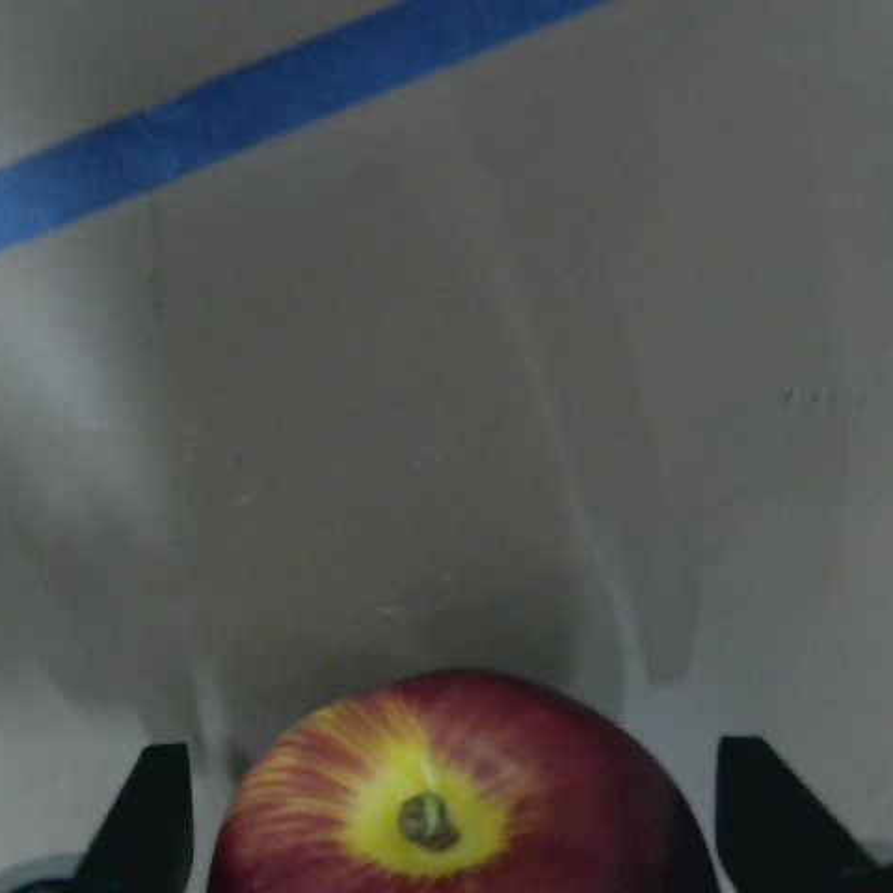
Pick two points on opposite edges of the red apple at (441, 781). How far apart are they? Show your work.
Actual size ≈ 5.9 cm
Edges: (242, 781), (670, 781)
Apparent size = 670 - 242 = 428 px
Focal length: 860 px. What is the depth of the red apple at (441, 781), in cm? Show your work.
Distance from the camera = focal length · actual size / apparent size = 860 · 5.9 / 428 = 11.9 cm
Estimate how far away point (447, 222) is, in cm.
12.5
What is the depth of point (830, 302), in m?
0.136
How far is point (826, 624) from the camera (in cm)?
15.8
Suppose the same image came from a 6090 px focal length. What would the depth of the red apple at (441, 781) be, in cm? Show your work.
Distance from the camera = focal length · actual size / apparent size = 6090 · 5.9 / 428 = 84.0 cm
